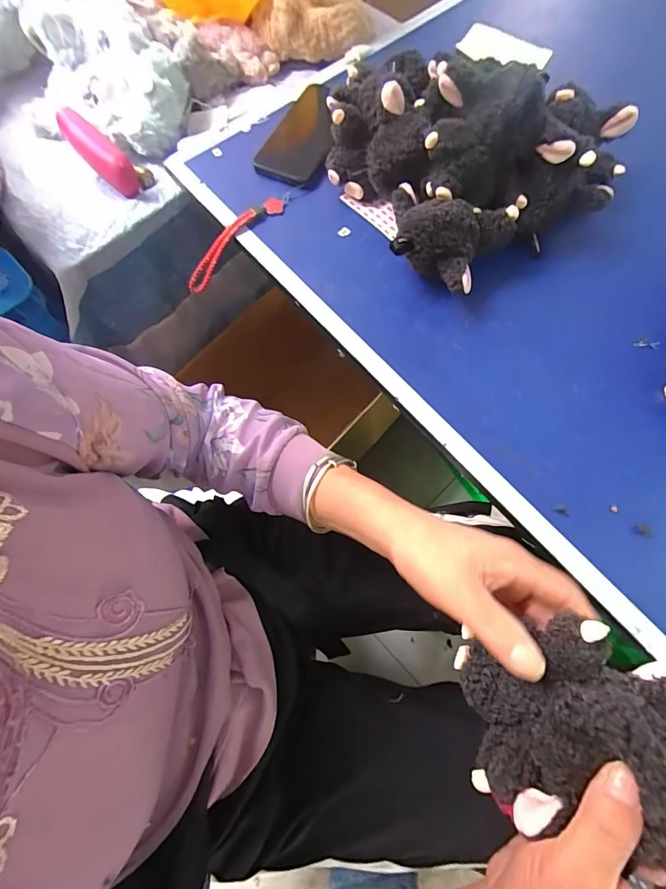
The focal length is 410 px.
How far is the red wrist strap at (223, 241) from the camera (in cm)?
49.4
